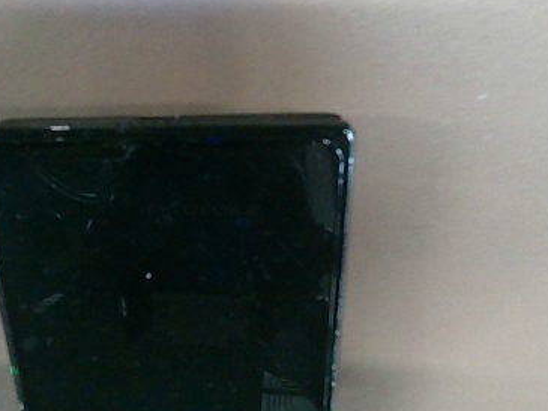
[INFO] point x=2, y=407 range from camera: 15.1 cm
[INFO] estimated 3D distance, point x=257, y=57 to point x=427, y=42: 3.6 cm
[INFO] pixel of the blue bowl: no blue bowl visible
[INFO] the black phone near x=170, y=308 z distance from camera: 11.9 cm
